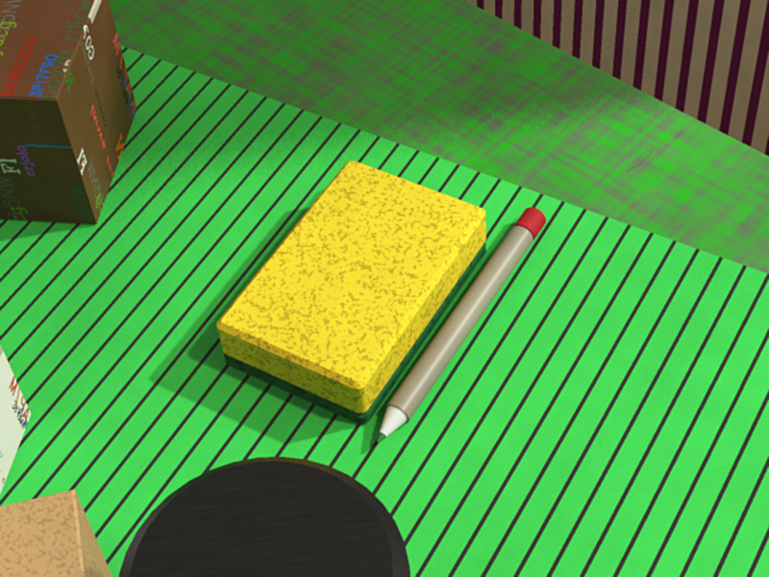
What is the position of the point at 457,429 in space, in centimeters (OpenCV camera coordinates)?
(2.6, 5.1, 50.8)

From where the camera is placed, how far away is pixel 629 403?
20.10 inches

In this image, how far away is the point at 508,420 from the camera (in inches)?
20.04

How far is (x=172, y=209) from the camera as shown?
587 mm

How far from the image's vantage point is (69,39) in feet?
1.811

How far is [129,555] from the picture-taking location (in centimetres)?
36.0

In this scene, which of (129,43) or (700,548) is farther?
(129,43)

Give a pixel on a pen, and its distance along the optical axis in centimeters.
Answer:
(460, 322), 52.7 centimeters

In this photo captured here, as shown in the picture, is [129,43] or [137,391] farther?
[129,43]

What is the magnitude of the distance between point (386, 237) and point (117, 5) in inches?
8.78

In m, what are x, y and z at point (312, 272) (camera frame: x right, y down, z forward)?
(-0.027, -0.006, 0.527)

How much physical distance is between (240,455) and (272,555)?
0.154 metres

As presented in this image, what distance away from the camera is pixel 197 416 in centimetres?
51.9

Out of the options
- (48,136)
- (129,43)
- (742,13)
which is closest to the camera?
(48,136)

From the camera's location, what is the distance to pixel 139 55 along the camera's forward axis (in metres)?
0.652

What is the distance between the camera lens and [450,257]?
1.735 feet

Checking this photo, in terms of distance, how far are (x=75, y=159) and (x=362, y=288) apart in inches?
5.05

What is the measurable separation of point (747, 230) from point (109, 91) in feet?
0.875
